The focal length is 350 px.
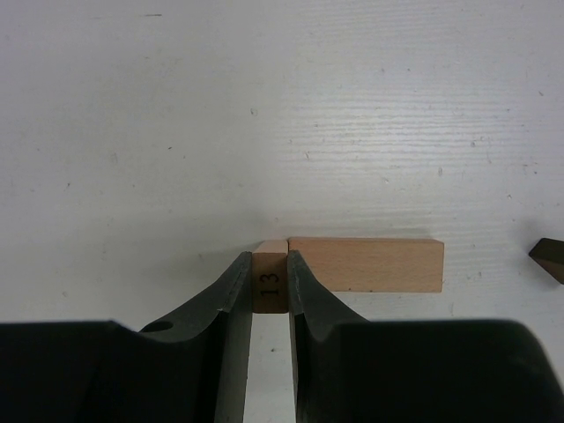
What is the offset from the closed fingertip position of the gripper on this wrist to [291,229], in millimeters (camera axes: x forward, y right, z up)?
(64, 10, 10)

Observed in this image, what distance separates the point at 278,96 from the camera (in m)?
0.208

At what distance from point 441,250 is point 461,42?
0.125 m

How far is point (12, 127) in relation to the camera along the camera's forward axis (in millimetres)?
210

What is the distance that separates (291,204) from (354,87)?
8.0 cm

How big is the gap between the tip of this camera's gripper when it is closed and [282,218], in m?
0.066

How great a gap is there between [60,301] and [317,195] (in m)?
0.175

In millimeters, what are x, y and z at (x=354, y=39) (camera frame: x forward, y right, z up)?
(206, 42, 104)

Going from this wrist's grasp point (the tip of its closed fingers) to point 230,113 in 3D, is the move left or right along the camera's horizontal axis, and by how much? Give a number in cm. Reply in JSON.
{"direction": "left", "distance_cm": 2.7}

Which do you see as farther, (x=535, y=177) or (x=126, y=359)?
(x=535, y=177)

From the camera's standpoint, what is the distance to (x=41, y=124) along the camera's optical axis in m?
0.210

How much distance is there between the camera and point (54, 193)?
21.3cm

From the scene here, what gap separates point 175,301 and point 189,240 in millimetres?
40

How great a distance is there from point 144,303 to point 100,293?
0.028 metres

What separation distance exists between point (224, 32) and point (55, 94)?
0.357ft

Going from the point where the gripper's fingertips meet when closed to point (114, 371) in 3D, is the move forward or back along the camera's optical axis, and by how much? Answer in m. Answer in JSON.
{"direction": "back", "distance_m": 0.115}

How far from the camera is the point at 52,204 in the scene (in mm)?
213

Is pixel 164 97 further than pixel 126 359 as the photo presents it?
Yes

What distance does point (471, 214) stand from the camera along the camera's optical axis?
0.698ft

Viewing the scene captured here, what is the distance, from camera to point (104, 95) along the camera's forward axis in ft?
0.684

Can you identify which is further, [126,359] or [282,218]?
[282,218]

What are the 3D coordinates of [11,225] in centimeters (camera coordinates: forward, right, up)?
(21.4, -17.0, -0.7)

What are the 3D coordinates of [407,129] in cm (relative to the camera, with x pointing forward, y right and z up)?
(20.9, 7.5, 5.1)

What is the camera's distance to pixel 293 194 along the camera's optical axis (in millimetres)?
212

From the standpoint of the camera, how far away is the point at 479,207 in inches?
8.36
